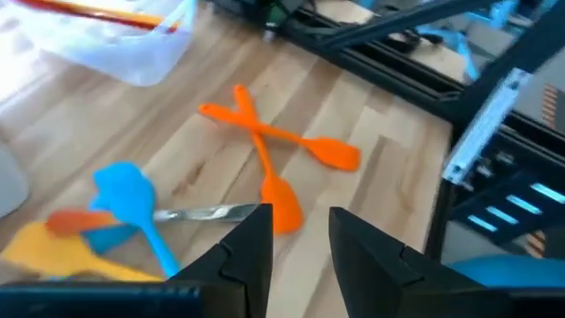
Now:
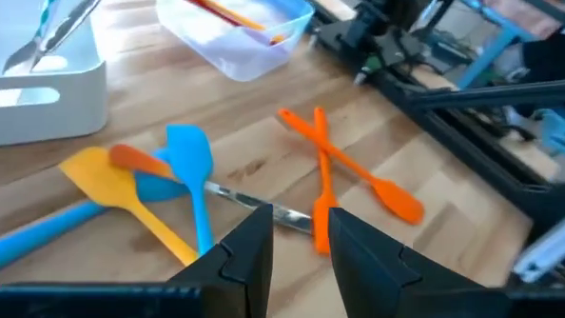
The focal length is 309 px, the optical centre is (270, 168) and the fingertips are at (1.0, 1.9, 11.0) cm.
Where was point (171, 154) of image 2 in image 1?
[108, 202]
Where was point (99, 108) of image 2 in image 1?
[15, 182]
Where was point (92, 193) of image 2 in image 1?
[50, 269]
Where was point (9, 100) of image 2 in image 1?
out of view
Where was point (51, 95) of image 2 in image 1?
out of view
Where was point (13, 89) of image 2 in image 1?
out of view
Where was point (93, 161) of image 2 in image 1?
[34, 240]
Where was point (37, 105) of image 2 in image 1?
out of view
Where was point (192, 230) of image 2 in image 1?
[156, 264]
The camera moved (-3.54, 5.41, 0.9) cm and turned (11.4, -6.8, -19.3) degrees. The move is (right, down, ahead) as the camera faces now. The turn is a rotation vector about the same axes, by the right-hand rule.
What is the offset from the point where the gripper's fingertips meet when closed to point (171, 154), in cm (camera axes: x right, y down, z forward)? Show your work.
Match in image 1: (108, 202)
Lens distortion: small
Without the rotation = (108, 202) rotated by (-11.4, 6.8, 19.3) degrees = (136, 213)
Disparity in y = 213 - 154 = 59 px
Pixels from centre = 213 - 168 = 45 px
Depth = (focal length × move down - pixels from centre × move ahead) / disparity = (309 × 5.41 - 45 × 0.9) / 59 = (1671.69 - 40.5) / 59 = 1631.19 / 59 = 27.6 cm
Right of the camera = (x - centre x) × depth / focal length = (171 - 270) × 27.6 / 309 = -8.8 cm
Down from the camera = (y - centre y) × depth / focal length = (154 - 168) × 27.6 / 309 = -1.3 cm
From the fingertips = (right, down, depth) - fingertips = (-8.8, -1.3, 27.6) - (1.0, 1.9, 11.0) = (-9.8, -3.2, 16.6) cm
Is that point where the fingertips would close? no
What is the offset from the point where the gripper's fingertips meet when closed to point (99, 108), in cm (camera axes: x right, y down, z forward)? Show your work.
Match in image 1: (15, 182)
Lens distortion: small
Without the rotation = (15, 182) rotated by (-11.4, 6.8, 19.3) degrees = (69, 166)
Disparity in y = 166 - 108 = 58 px
Pixels from centre = 166 - 168 = -2 px
Depth = (focal length × move down - pixels from centre × move ahead) / disparity = (309 × 5.41 - (-2) × 0.9) / 58 = (1671.69 - (-1.8)) / 58 = 1673.49 / 58 = 28.9 cm
Right of the camera ≈ -16.2 cm
Down from the camera ≈ -5.7 cm
From the fingertips = (right, down, depth) - fingertips = (-16.2, -5.7, 28.9) - (1.0, 1.9, 11.0) = (-17.2, -7.6, 17.9) cm
Is that point where the fingertips would close? no
